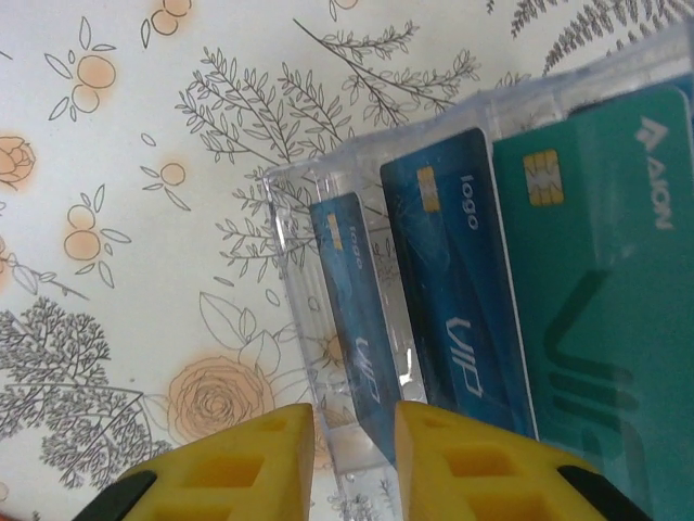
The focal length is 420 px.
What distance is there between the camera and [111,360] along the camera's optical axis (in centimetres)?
15.9

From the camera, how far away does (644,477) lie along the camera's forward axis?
0.086 meters

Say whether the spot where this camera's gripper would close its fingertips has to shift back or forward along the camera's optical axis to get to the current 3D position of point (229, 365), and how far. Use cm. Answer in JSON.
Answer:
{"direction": "forward", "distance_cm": 6.8}

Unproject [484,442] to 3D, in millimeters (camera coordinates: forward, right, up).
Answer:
(71, 23, -31)

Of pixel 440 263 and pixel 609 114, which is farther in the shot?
pixel 440 263

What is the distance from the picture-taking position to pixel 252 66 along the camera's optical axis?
0.150 m

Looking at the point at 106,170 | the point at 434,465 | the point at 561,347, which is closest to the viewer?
the point at 434,465

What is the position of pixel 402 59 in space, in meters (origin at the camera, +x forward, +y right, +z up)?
(0.152, 0.019, 0.073)

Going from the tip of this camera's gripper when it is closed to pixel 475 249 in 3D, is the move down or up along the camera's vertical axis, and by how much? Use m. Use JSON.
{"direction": "up", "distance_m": 0.038}

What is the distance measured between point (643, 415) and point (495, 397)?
0.098ft

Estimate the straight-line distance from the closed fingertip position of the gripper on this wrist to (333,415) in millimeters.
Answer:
77

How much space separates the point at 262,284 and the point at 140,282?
4.5 cm

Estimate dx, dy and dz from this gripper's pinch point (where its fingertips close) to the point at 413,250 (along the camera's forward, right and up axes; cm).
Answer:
(2.3, 1.6, 3.8)

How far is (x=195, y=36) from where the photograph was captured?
147 millimetres

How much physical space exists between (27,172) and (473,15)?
0.170 meters

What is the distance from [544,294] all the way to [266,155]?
105mm

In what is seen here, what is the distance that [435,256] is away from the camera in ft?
0.353

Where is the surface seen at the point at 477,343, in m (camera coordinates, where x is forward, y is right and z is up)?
(0.102, 0.031, -0.020)

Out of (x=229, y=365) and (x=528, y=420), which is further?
(x=229, y=365)

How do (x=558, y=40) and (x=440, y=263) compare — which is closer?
(x=440, y=263)

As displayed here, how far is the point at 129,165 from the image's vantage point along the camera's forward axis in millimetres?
151

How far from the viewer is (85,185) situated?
151mm

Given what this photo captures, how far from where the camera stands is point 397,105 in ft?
0.506

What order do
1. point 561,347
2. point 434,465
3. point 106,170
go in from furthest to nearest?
point 106,170
point 561,347
point 434,465

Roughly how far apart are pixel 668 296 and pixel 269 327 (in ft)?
0.407

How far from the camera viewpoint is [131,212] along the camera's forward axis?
0.153 metres

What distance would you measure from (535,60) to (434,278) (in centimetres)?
10.2
